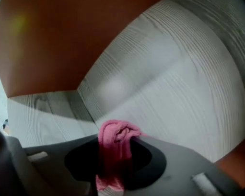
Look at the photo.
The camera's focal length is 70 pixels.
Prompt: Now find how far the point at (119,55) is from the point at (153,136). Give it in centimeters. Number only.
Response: 12.5

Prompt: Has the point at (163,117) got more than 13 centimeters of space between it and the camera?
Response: no

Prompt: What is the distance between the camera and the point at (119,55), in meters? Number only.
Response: 0.095

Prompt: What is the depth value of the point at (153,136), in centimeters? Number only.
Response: 9.2

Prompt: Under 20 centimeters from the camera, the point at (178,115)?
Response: yes

